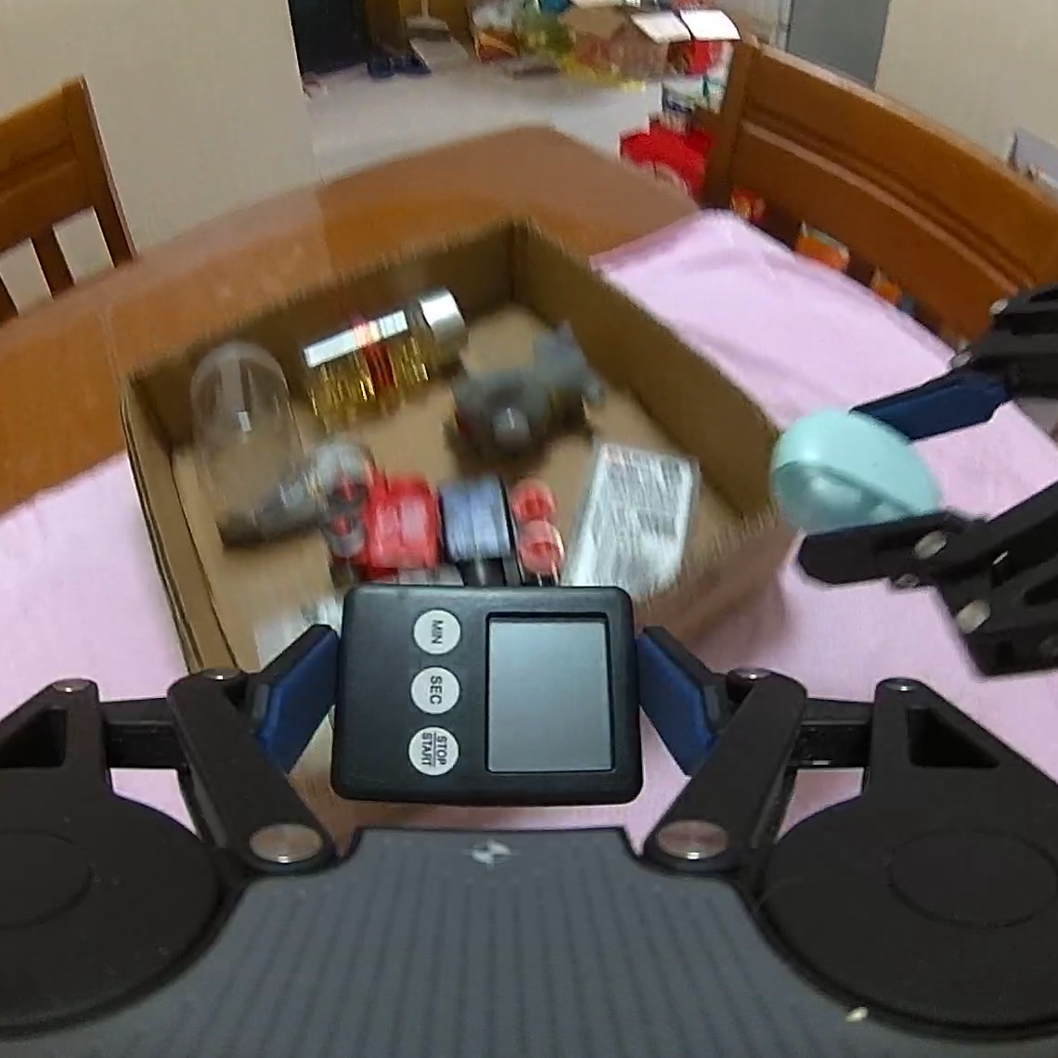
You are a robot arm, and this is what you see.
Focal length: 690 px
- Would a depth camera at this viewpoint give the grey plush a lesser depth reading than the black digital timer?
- No
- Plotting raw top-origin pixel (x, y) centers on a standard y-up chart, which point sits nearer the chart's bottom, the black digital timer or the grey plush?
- The grey plush
